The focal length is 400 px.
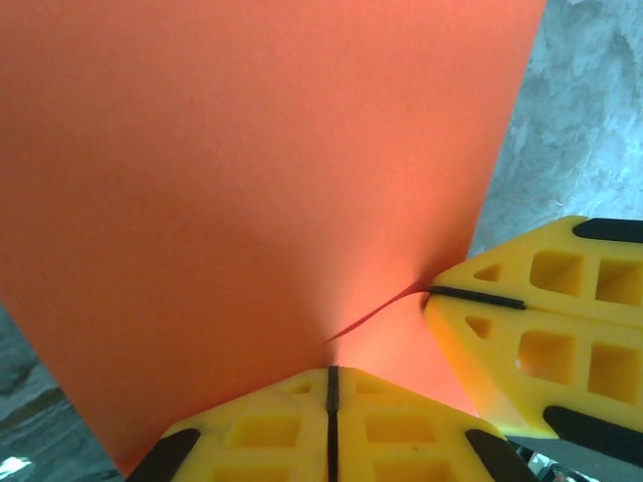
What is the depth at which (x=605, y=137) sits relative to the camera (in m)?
0.157

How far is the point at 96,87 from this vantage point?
0.040 metres

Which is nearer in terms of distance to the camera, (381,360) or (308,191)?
(308,191)

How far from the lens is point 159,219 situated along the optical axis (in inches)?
1.96

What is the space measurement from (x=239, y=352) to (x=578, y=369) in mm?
67

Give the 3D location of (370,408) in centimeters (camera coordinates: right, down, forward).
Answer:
(0.8, 2.9, 6.9)

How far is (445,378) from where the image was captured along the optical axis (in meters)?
0.146

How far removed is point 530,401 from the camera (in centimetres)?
7.9

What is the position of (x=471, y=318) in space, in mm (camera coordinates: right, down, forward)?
(35, 18, 94)

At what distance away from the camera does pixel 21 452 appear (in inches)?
2.03

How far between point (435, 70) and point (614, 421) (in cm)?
7.2

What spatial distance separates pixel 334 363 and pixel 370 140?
0.052m

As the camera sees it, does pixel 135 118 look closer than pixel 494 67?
Yes

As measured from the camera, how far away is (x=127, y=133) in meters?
0.043

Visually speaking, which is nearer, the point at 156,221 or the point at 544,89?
the point at 156,221

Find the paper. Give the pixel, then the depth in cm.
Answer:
(252, 171), 5.6 cm

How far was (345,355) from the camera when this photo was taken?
93mm

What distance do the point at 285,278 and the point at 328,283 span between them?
0.011m
